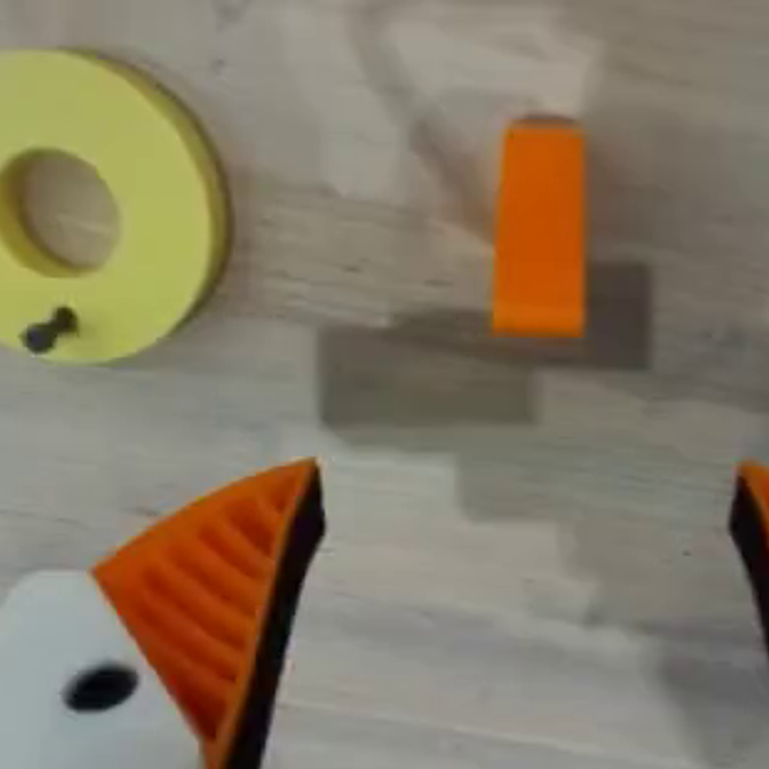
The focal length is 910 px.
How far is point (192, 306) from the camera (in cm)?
26.7
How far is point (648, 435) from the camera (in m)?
0.295
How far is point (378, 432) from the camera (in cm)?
29.6
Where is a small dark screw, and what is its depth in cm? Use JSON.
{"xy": [43, 333], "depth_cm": 25.7}
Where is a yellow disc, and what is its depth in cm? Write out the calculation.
Pixel: (23, 102)
Edge pixels: (63, 53), (63, 360)
Span in pixels = 360 - 53 = 307 px
True span: about 8.6 cm
Depth = focal length * true span / span in pixels = 910 * 8.6 / 307 = 25.5 cm
